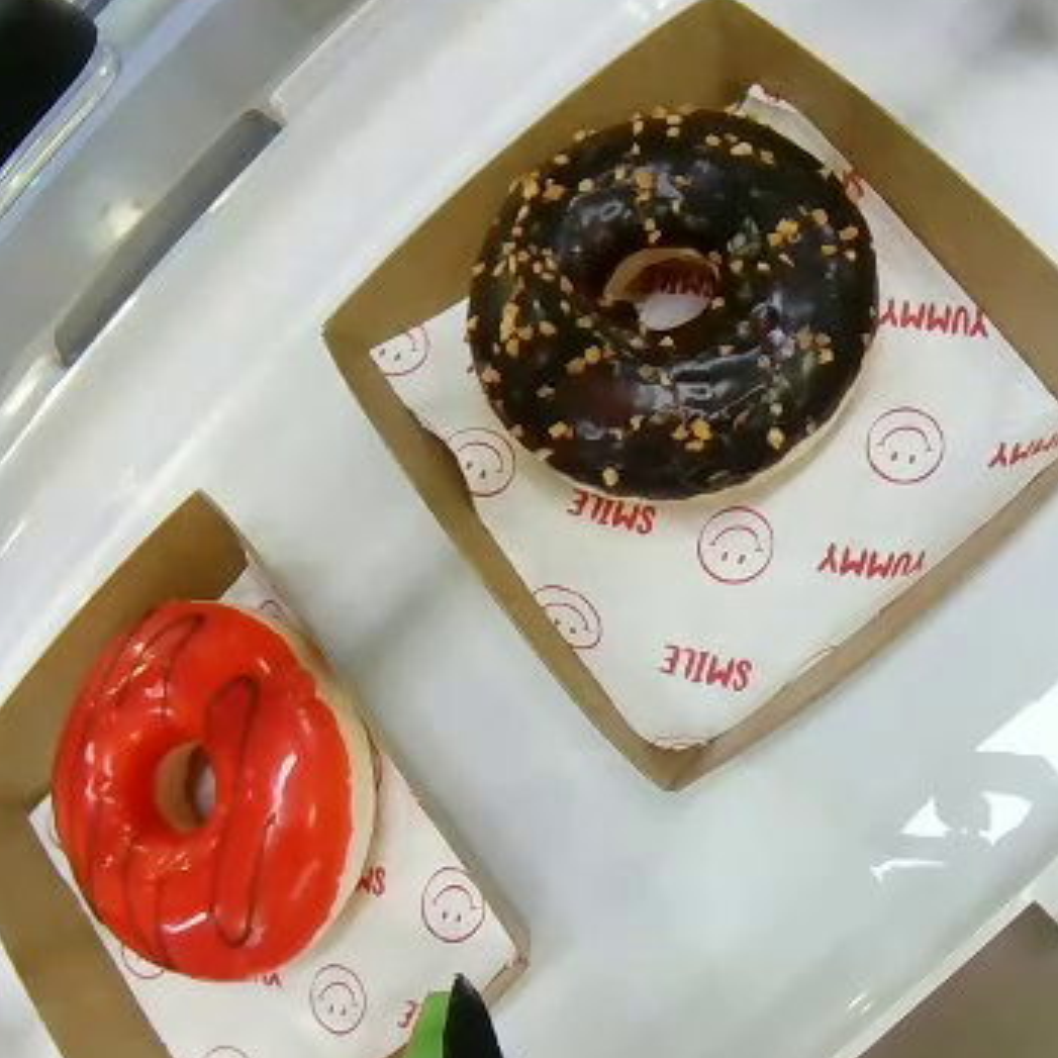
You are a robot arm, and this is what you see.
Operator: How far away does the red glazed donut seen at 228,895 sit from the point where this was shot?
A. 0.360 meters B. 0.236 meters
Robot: B. 0.236 meters
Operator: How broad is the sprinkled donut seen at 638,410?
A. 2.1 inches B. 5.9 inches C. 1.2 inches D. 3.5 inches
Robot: D. 3.5 inches
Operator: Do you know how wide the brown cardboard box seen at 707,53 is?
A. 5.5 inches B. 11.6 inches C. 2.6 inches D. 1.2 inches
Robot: A. 5.5 inches
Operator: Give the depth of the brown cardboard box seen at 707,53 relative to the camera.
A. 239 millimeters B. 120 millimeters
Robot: A. 239 millimeters
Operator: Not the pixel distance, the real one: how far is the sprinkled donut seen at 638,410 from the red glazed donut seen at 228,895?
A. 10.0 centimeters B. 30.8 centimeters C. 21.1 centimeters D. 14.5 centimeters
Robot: D. 14.5 centimeters
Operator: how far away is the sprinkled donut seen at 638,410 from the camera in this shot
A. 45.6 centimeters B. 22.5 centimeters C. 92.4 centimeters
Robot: B. 22.5 centimeters
